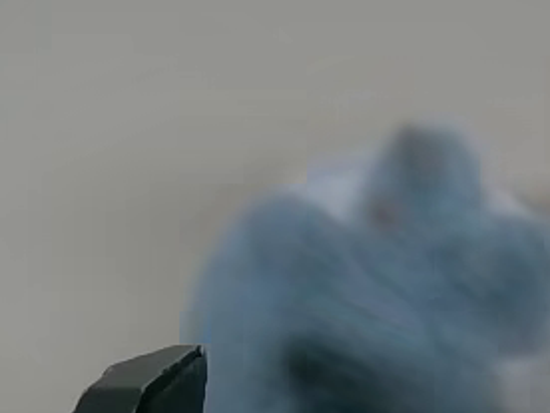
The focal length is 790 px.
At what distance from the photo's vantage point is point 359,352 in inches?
4.57

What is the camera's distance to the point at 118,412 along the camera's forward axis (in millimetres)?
76

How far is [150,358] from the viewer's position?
93mm

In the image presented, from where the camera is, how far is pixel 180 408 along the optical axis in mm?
86
